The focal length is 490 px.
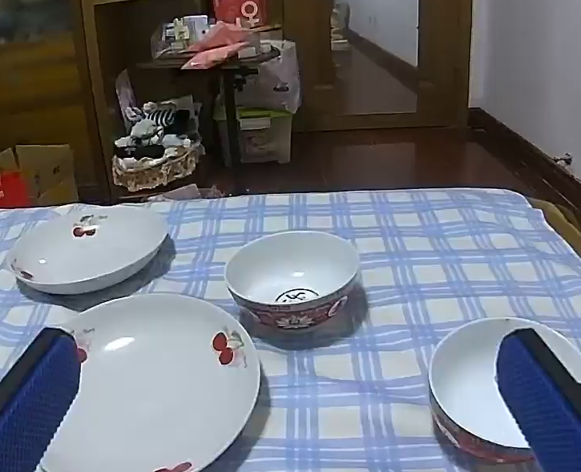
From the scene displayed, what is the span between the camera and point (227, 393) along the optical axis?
344 millimetres

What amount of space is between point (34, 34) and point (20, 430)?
1712 millimetres

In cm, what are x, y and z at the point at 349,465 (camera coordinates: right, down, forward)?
(3.7, 14.7, 29.1)

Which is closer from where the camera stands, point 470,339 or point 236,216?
point 470,339

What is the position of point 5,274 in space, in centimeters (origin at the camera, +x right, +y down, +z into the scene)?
(-32.1, 5.0, 49.2)

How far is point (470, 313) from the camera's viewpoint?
0.408 meters

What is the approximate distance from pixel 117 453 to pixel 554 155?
5.709 feet

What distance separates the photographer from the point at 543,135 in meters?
1.655

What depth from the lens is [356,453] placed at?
300mm

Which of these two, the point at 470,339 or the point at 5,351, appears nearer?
the point at 470,339

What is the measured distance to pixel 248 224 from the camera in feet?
1.888

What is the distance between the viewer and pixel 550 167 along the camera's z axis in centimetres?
160.4

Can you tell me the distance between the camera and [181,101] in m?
1.706

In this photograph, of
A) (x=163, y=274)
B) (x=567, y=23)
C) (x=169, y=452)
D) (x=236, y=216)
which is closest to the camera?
(x=169, y=452)

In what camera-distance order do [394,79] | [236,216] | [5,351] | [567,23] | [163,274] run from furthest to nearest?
1. [394,79]
2. [567,23]
3. [236,216]
4. [163,274]
5. [5,351]

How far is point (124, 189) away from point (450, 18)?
1.569 meters

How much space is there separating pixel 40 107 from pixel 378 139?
142.5 cm

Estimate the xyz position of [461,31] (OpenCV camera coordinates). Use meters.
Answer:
(0.780, -0.914, 2.013)

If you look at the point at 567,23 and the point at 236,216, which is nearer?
the point at 236,216

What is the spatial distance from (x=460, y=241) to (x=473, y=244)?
0.015 meters

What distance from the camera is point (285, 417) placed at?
0.329 meters

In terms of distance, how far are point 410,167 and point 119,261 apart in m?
1.549

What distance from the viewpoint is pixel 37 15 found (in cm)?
138.2
